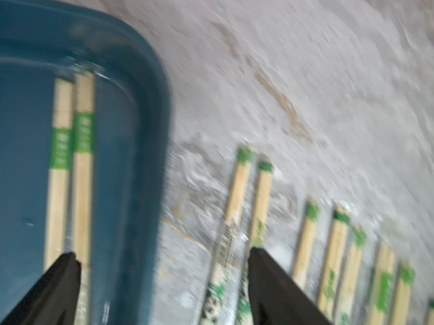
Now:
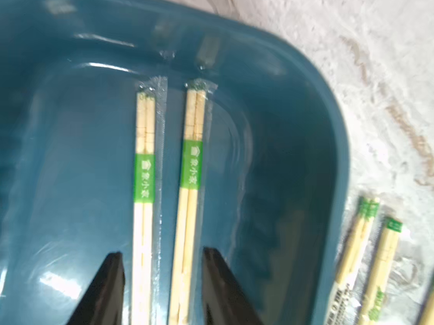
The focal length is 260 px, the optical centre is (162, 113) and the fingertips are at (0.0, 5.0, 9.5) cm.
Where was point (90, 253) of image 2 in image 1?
[7, 221]
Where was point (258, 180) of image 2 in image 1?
[141, 142]
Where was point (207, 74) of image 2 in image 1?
[95, 59]
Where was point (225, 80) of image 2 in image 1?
[110, 63]
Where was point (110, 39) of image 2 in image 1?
[7, 33]
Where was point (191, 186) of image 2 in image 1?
[83, 150]
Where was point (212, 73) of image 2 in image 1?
[99, 58]
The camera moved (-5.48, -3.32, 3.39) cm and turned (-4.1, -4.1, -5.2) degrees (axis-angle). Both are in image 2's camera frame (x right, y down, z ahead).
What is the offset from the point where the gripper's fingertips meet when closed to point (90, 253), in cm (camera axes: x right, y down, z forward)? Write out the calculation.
Same point in image 1: (7, 221)
Lens distortion: small
With the camera's turn undone = (7, 221) rotated by (4.1, 4.1, 5.2) degrees = (27, 183)
Shift in y = 183 - 253 = -70 px
Pixels from centre = 183 - 113 = 70 px
Depth = (focal length · move down - pixels from centre · move ahead) / shift = (260 · (-3.32) - 70 · 3.39) / (-70) = (-863.2 - 237.3) / (-70) = -1100.5 / (-70) = 15.7 cm
Right of the camera ≈ -4.3 cm
Down from the camera ≈ 7.9 cm
From the fingertips = (right, down, depth) - fingertips = (-4.3, 7.9, 15.7) - (0.0, 5.0, 9.5) = (-4.3, 2.9, 6.2) cm
Between the fingers? no
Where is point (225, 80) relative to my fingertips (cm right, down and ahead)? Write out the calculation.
Same point in image 1: (110, 63)
Lens distortion: small
With the camera's turn undone = (110, 63) rotated by (4.1, 4.1, 5.2) degrees = (134, 40)
Shift in x = 134 - 225 = -91 px
Pixels from centre = 134 - 162 = -28 px
Depth = (focal length · move right - pixels from centre · move ahead) / shift = (260 · (-5.48) - (-28) · 3.39) / (-91) = (-1424.8 - (-94.92)) / (-91) = -1329.88 / (-91) = 14.6 cm
Right of the camera ≈ 3.5 cm
Down from the camera ≈ -1.7 cm
From the fingertips = (right, down, depth) - fingertips = (3.5, -1.7, 14.6) - (0.0, 5.0, 9.5) = (3.5, -6.7, 5.1) cm
Between the fingers? no
